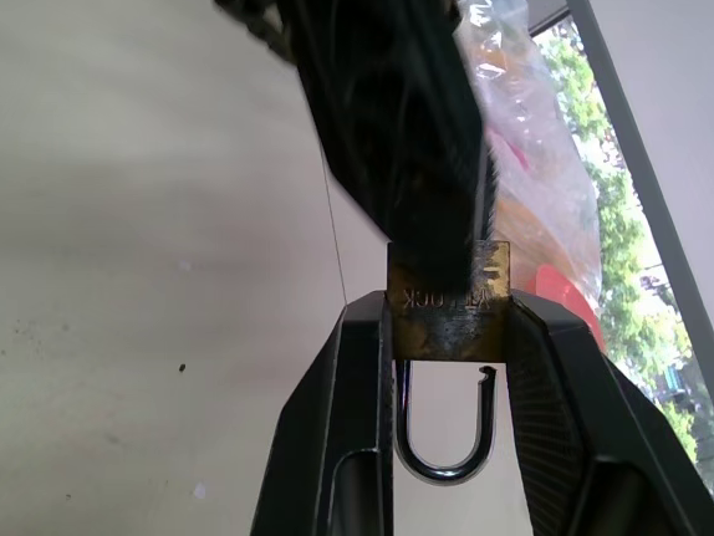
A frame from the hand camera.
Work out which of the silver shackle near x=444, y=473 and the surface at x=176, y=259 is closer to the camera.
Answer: Going with the silver shackle near x=444, y=473.
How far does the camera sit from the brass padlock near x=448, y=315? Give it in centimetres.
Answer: Roughly 9.5 cm.
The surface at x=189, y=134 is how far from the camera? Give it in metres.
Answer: It's roughly 0.253 m from the lens.
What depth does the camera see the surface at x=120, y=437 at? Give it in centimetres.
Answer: It's about 17.5 cm away.
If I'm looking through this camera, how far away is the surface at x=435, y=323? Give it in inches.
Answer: Around 3.8 in.
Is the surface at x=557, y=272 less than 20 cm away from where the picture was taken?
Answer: Nope
